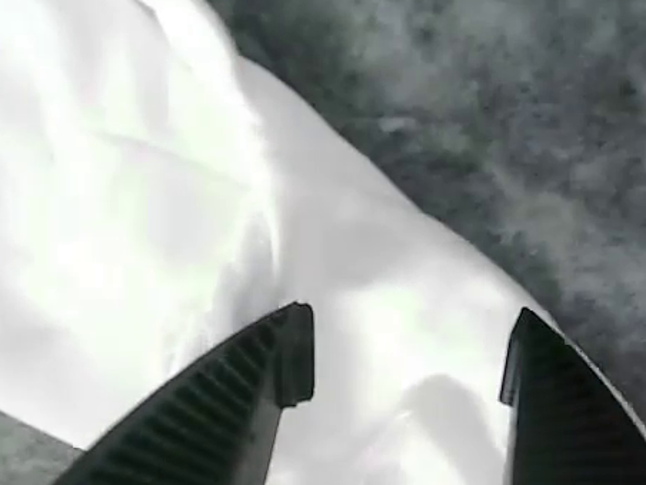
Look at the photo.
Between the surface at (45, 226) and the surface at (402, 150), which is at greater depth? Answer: The surface at (45, 226).
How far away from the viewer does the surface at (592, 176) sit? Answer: 0.131 m.
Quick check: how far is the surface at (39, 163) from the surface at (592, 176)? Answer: 0.119 m.
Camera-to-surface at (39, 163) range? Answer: 0.145 m.
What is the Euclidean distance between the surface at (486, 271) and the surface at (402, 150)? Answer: 0.034 m.
